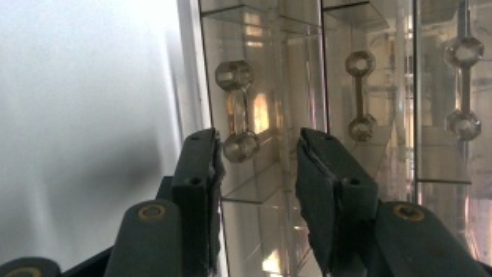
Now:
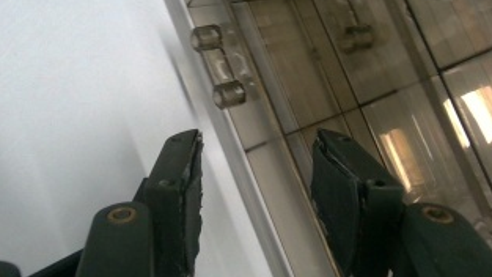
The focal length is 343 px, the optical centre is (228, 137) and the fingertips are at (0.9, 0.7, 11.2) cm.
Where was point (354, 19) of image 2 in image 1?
[364, 108]
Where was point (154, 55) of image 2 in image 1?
[157, 68]
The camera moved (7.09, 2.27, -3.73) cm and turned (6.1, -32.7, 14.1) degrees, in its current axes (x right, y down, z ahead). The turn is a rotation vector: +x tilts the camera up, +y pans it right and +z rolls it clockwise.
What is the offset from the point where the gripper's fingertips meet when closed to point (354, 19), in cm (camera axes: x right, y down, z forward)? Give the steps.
Match in image 1: (364, 108)
Lens distortion: small
Without the rotation = (364, 108) rotated by (-6.1, 32.7, -14.1) degrees = (681, 56)
Disparity in x = 681 − 354 = 327 px
Pixels from centre = 681 − 228 = 453 px
Depth = (focal length × move right − pixels from centre × move ahead) / disparity = (343 × 7.09 − 453 × (-3.73)) / 327 = (2431.87 − (-1689.69)) / 327 = 4121.56 / 327 = 12.6 cm
Right of the camera = (x − centre x) × depth / focal length = (354 − 228) × 12.6 / 343 = 4.6 cm
Down from the camera = (y − centre y) × depth / focal length = (19 − 137) × 12.6 / 343 = -4.3 cm
From the fingertips = (right, down, depth) − fingertips = (4.6, -4.3, 12.6) − (0.9, 0.7, 11.2) = (3.7, -5.0, 1.4) cm
Between the fingers? no
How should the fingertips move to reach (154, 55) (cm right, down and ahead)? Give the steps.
Match in image 1: (157, 68)
Lens distortion: small
Without the rotation = (157, 68) rotated by (-6.1, 32.7, -14.1) degrees = (346, 99)
Disparity in x = 346 − 154 = 192 px
Pixels from centre = 346 − 228 = 118 px
Depth = (focal length × move right − pixels from centre × move ahead) / disparity = (343 × 7.09 − 118 × (-3.73)) / 192 = (2431.87 − (-440.14)) / 192 = 2872.01 / 192 = 15.0 cm
Right of the camera = (x − centre x) × depth / focal length = (154 − 228) × 15.0 / 343 = -3.2 cm
Down from the camera = (y − centre y) × depth / focal length = (55 − 137) × 15.0 / 343 = -3.6 cm
From the fingertips = (right, down, depth) − fingertips = (-3.2, -3.6, 15.0) − (0.9, 0.7, 11.2) = (-4.1, -4.3, 3.8) cm
Between the fingers? no
